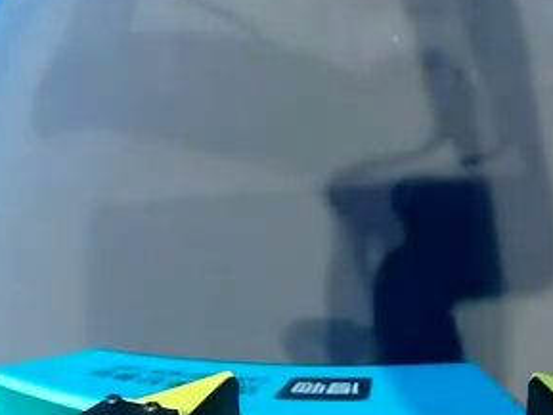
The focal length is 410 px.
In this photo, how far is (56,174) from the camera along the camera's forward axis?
0.423 m

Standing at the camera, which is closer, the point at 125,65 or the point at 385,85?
the point at 385,85

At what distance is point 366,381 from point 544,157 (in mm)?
235

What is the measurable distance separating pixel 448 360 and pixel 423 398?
0.097 metres

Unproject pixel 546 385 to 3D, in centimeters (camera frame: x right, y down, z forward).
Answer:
(6.2, 4.3, 7.3)

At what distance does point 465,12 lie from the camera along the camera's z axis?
327 millimetres

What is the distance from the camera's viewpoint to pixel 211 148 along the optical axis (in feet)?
1.206

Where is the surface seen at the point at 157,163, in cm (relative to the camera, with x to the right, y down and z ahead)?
(-11.7, -4.2, 38.1)

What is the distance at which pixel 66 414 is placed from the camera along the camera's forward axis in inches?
12.21

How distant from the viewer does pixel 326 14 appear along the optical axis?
1.195 feet

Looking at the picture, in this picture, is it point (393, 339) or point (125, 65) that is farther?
point (125, 65)

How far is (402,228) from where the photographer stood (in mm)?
308

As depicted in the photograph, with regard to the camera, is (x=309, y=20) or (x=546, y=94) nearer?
(x=546, y=94)

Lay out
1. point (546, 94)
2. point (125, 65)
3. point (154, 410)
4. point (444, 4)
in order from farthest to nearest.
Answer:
point (125, 65) → point (444, 4) → point (546, 94) → point (154, 410)

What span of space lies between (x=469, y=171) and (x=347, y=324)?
16.0 centimetres

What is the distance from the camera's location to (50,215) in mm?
415

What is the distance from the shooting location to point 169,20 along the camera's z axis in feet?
1.370

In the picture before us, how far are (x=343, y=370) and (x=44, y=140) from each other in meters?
0.427

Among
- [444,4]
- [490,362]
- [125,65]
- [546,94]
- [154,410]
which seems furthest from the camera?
[125,65]

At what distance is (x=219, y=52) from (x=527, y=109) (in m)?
0.299

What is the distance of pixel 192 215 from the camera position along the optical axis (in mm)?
361

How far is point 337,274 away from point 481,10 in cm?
28.6

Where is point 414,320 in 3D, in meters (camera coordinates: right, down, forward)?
(0.105, 0.088, 0.293)
